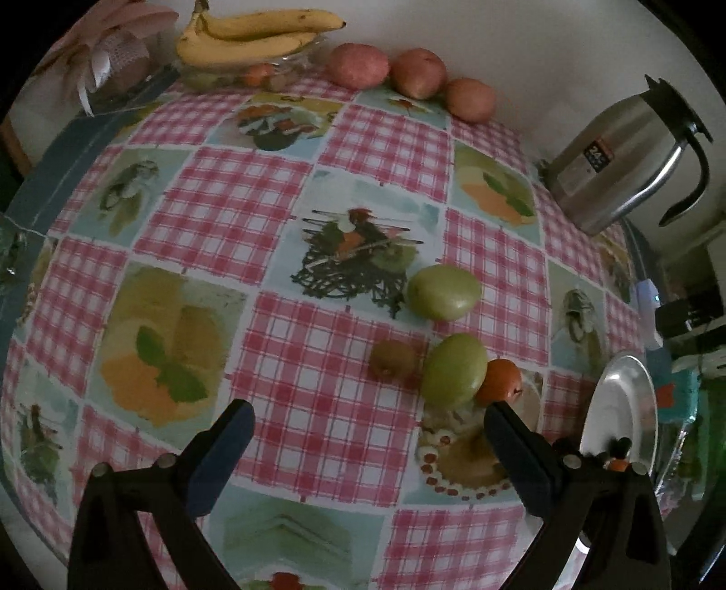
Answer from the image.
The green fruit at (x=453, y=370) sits 15.8 cm from the camera.
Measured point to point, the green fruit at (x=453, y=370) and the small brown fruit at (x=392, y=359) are 3.8 cm apart.
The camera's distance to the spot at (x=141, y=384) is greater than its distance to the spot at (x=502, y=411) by 4.9 cm.
